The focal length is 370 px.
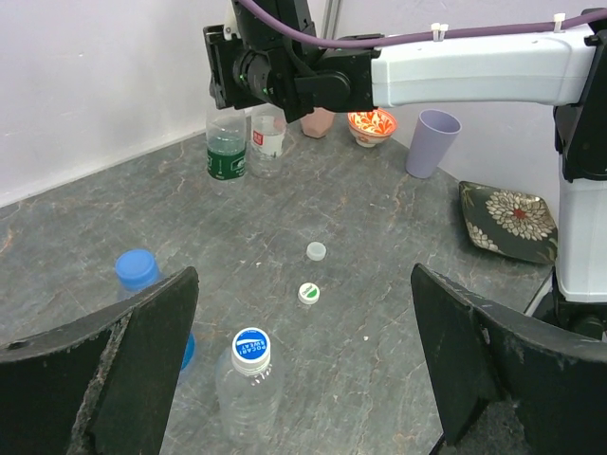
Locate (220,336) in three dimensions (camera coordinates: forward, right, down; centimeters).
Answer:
(51.0, -12.2, 14.9)

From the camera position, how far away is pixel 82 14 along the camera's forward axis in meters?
0.555

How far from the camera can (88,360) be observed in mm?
75

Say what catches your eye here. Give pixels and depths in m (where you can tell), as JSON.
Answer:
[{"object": "dark green label", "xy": [227, 166], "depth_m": 0.626}, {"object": "plain white cap", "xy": [316, 251], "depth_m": 0.626}, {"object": "small clear bottle", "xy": [249, 398]}, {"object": "white-and-green cap", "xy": [308, 294], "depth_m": 0.565}, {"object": "white-and-blue cap", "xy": [250, 348], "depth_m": 0.286}, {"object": "blue cap", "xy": [138, 268], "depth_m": 0.310}]

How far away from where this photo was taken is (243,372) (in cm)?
29.4

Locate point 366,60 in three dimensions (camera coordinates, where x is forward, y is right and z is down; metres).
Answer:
(0.338, 0.052, -0.154)

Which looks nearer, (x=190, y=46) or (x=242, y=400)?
(x=242, y=400)

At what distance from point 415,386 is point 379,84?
391mm

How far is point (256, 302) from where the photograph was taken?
553 millimetres

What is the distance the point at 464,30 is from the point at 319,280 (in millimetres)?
392

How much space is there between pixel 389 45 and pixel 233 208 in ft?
1.360

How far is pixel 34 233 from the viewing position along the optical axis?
0.577 meters

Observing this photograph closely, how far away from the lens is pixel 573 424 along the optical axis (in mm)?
62

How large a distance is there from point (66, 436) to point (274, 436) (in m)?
0.423

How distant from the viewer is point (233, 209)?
0.672 metres

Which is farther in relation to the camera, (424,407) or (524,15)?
(524,15)

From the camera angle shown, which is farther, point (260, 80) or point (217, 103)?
point (217, 103)

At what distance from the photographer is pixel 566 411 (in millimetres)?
62
